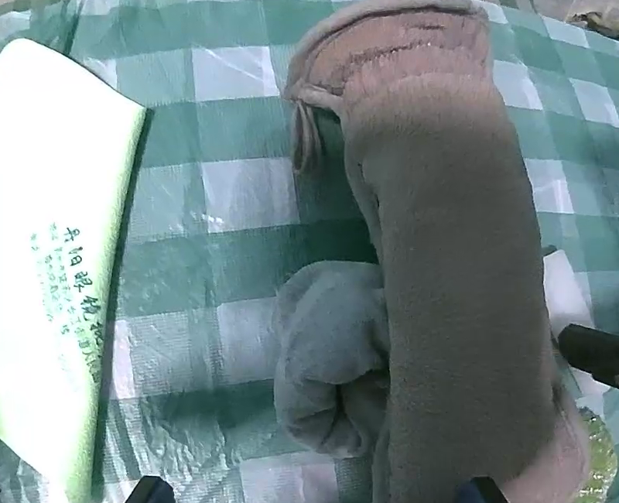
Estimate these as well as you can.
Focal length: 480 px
From the lens, the surface at <548, 407> is about 12 centimetres away.
The surface at <340, 435> has a depth from the camera of 15 centimetres.
Along the camera's viewing axis, the surface at <131, 319> is 16 centimetres out.
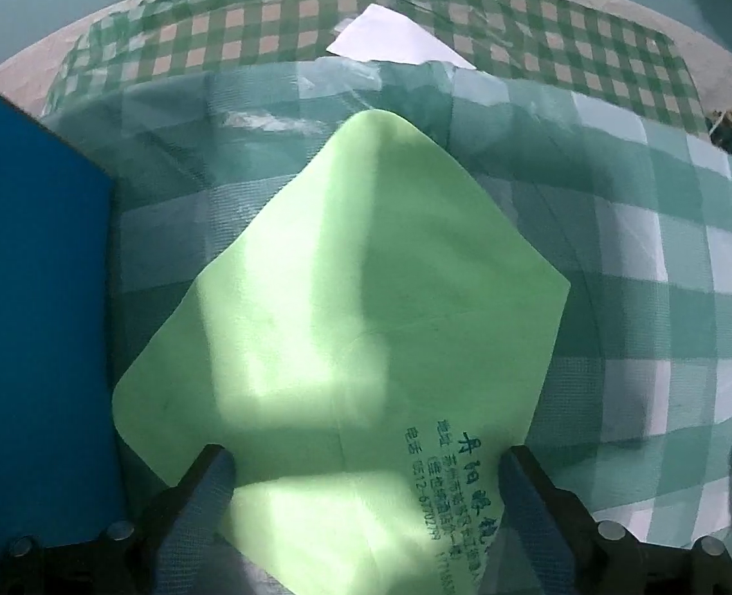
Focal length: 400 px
From the lens, the surface at <572, 141> is about 13 centimetres away.
The surface at <667, 552> has a depth from the camera of 5 centimetres.
Along the camera's viewing axis, the surface at <316, 213> is 12 centimetres out.
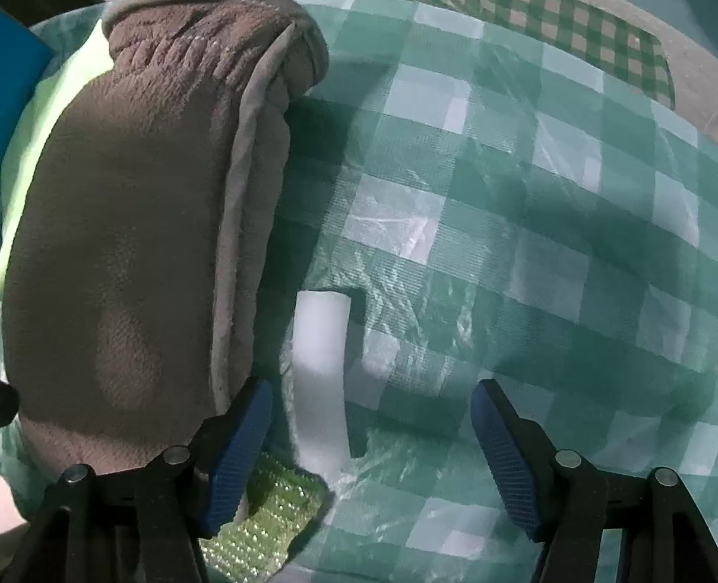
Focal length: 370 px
From the lens, the surface at <262, 81> is about 10 centimetres away.
The surface at <177, 94> has a depth from the camera of 9 centimetres.
Along the camera's viewing axis, the surface at <423, 111> is 14 centimetres out.
